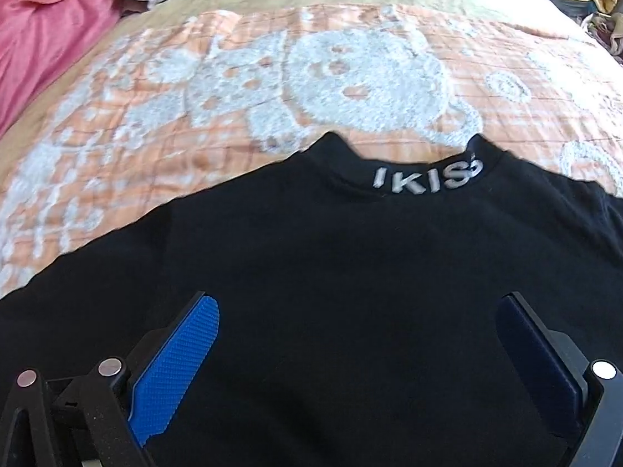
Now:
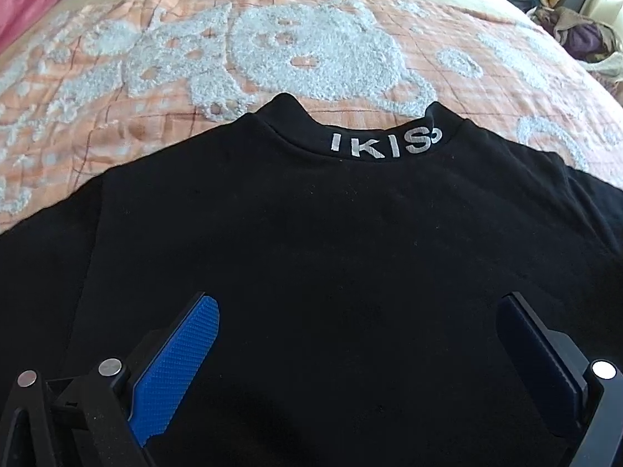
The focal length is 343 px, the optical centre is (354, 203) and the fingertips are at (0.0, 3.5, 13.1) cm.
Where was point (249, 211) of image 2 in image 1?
[299, 241]
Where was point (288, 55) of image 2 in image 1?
[341, 85]
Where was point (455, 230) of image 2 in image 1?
[485, 261]
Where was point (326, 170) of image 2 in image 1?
[369, 204]
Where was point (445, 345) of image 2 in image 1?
[464, 364]
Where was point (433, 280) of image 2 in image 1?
[460, 306]
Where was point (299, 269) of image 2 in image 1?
[340, 292]
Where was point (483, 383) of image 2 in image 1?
[494, 400]
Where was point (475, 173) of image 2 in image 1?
[511, 205]
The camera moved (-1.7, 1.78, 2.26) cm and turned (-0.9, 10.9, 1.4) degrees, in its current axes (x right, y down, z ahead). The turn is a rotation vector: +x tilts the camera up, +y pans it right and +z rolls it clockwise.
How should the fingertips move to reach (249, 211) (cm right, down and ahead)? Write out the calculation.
Match in image 1: (299, 241)
Lens distortion: small
Without the rotation = (299, 241) rotated by (0.9, -10.9, -1.4) degrees = (230, 240)
Disparity in y = 240 - 211 = 29 px
Pixels from centre = 240 - 203 = 37 px
Depth = (focal length × move down - pixels from centre × move ahead) / disparity = (343 × 1.78 - 37 × 2.26) / 29 = (610.54 - 83.62) / 29 = 526.92 / 29 = 18.2 cm
Right of the camera ≈ -5.8 cm
Down from the camera ≈ 0.4 cm
From the fingertips = (right, down, depth) - fingertips = (-5.8, 0.4, 18.2) - (0.0, 3.5, 13.1) = (-5.8, -3.1, 5.1) cm
Between the fingers? no
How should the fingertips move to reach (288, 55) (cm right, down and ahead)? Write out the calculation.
Match in image 1: (341, 85)
Lens distortion: too large to triangulate
Depth ≈ 30.6 cm
Right of the camera ≈ -6.4 cm
Down from the camera ≈ -14.4 cm
From the fingertips = (right, down, depth) - fingertips = (-6.4, -14.4, 30.6) - (0.0, 3.5, 13.1) = (-6.4, -17.9, 17.5) cm
Between the fingers? no
